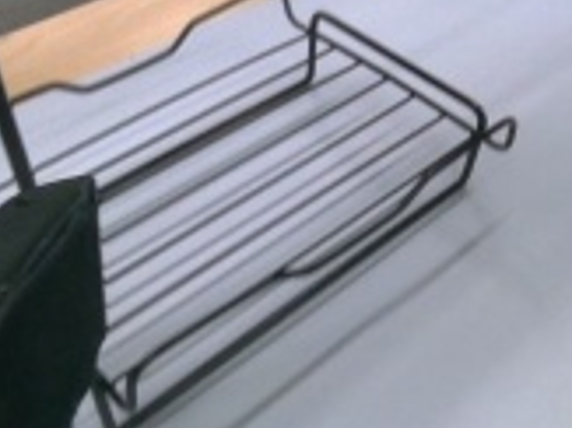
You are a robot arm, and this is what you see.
Q1. Which is farther away in this picture, point 43,57 or point 552,285? Use a full sentence.
A1. Between point 43,57 and point 552,285, the object deeper in the scene is point 43,57.

Q2. How far is point 514,57 from me, looking through this camera? Tell me briefly.
A2. Point 514,57 has a depth from the camera of 0.434 m.

Q3. What's the depth of point 215,306 in this frame? Tell me briefly.
A3. Point 215,306 is at a depth of 0.304 m.

Q4. Report the depth difference of point 293,163 with respect to point 384,391. Use a full sentence.
A4. Along the optical axis, point 293,163 lies beyond point 384,391 by 0.084 m.

Q5. Camera distance of point 57,96? Tell me briefly.
A5. The distance from the camera to point 57,96 is 0.397 m.

